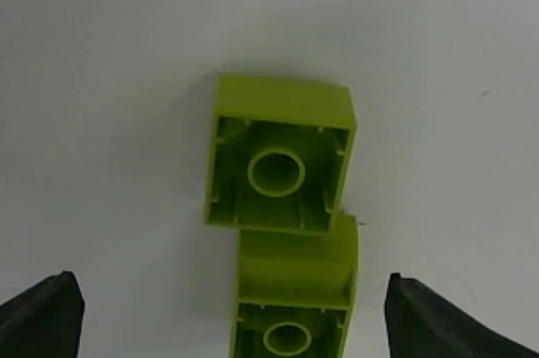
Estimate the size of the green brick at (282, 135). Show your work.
True span ≈ 3.6 cm
Endpoints: (273, 231), (289, 78)
Span in the image = √((289 - 273)² + (231 - 78)²) = 154 px
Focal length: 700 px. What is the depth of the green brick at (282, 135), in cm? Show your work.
Distance = focal length · true span / span in the image = 700 · 3.6 / 154 = 16.4 cm
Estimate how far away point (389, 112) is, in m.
0.173
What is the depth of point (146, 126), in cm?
17.7
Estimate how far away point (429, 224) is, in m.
0.193
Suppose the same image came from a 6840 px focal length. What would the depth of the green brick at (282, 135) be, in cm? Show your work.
Distance = focal length · true span / span in the image = 6840 · 3.6 / 154 = 159.9 cm
